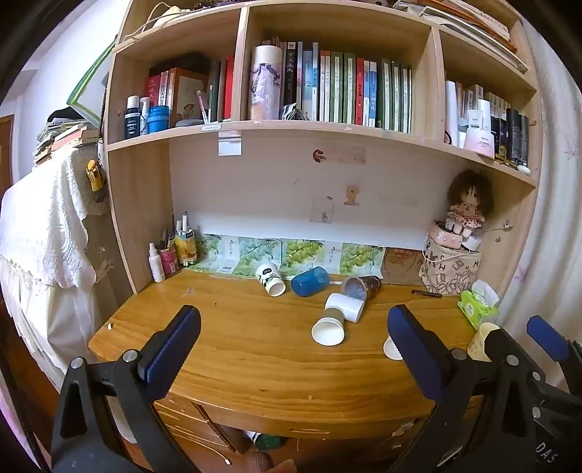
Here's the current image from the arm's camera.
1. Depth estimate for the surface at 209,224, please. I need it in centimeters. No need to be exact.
It's about 79 centimeters away.
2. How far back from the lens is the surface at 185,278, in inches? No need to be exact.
Depth: 27 inches.
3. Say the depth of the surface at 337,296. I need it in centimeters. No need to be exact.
Somewhere near 56 centimeters.
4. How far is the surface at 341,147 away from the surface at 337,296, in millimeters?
Estimated: 439 millimeters.
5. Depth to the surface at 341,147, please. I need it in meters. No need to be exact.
0.63 meters, roughly.
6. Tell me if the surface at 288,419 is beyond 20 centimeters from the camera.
yes
